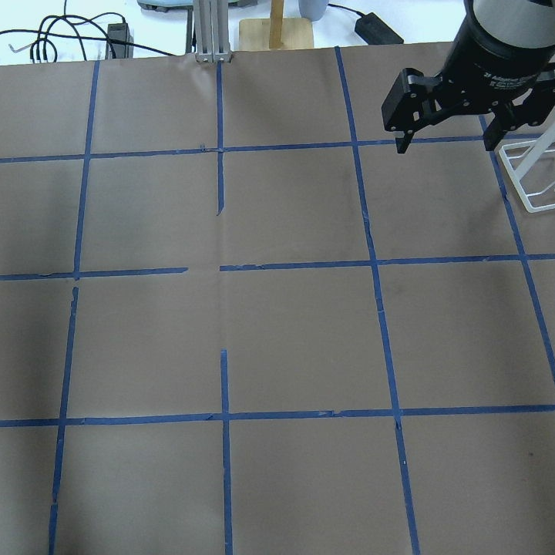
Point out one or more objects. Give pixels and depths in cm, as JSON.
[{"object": "blue cup on desk", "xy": [313, 10], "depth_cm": 117.9}, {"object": "black power adapter", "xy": [369, 27], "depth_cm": 116.0}, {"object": "white wire cup rack", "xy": [550, 172], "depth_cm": 91.5}, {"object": "wooden mug tree stand", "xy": [276, 32], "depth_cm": 114.9}, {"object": "aluminium frame post", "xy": [212, 40], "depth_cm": 101.8}]
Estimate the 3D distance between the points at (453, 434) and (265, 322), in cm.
30.8
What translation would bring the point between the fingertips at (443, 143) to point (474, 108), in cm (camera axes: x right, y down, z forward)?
-0.3, -1.5, -7.2
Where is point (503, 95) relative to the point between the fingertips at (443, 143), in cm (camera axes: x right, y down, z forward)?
-0.5, -0.8, -12.7
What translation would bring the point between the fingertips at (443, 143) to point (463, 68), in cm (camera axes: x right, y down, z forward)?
-4.1, -2.8, -13.3
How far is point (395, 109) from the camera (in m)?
0.50
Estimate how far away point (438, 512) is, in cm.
71.8
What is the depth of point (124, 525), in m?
0.74
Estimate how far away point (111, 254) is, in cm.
90.5
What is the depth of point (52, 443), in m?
0.79
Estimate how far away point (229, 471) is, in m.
0.75
